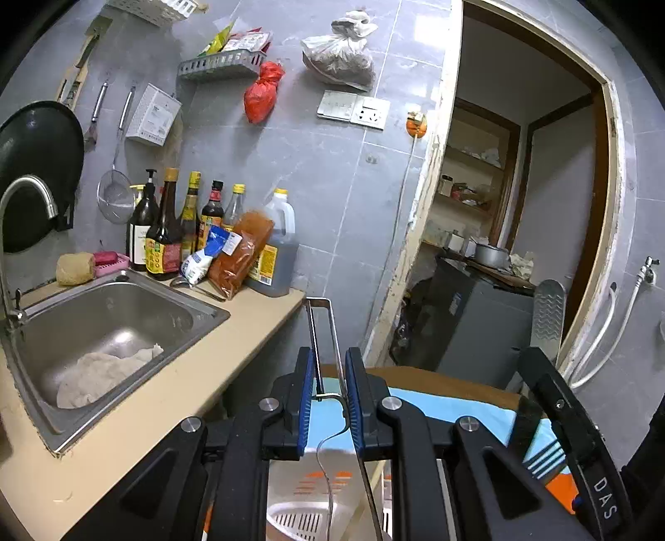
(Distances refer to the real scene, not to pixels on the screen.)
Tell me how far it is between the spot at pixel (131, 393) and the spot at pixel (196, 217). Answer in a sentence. The estimated distance from the spot at pixel (196, 217) to the spot at pixel (131, 393) is 51.1 centimetres.
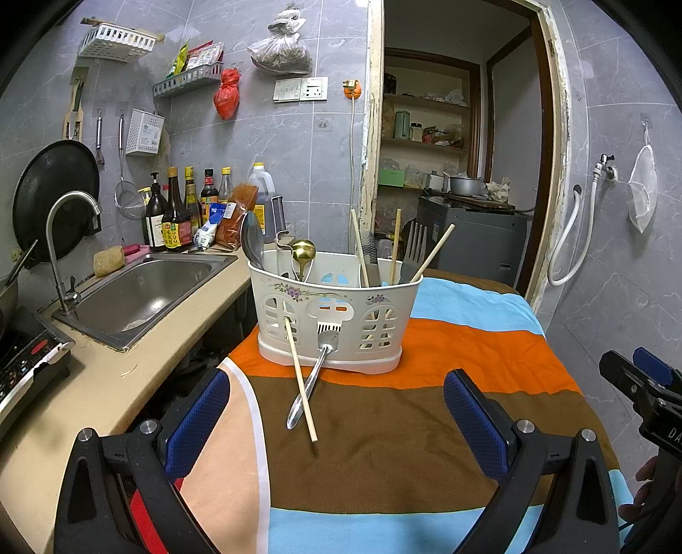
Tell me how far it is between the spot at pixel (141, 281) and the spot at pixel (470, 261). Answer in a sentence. The estimated distance from the spot at pixel (470, 261) to the spot at pixel (141, 281) is 135.9 centimetres.
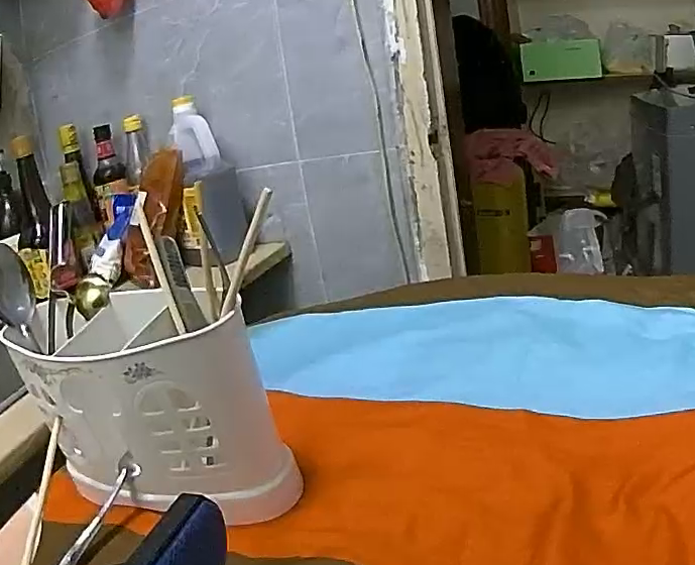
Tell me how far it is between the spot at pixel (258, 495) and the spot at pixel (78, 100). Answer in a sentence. The estimated distance from the spot at pixel (78, 100) to the spot at pixel (258, 495) is 94.0 centimetres.
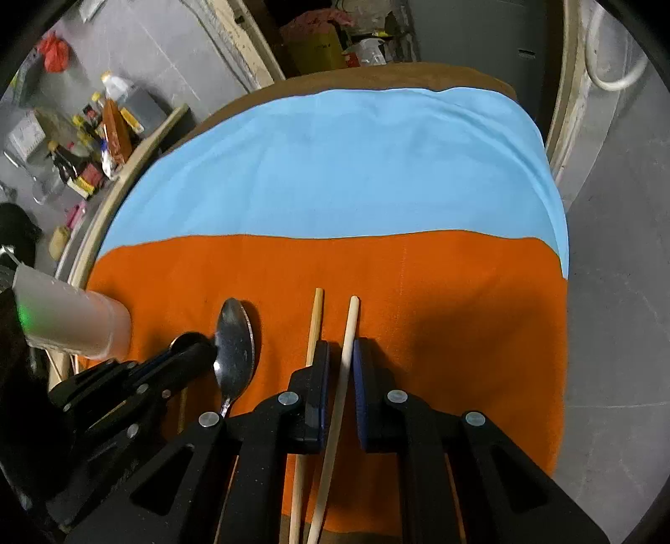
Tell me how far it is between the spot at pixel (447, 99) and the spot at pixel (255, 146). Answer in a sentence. The estimated distance from the spot at pixel (255, 146) to the spot at pixel (447, 99) is 16.0 centimetres.
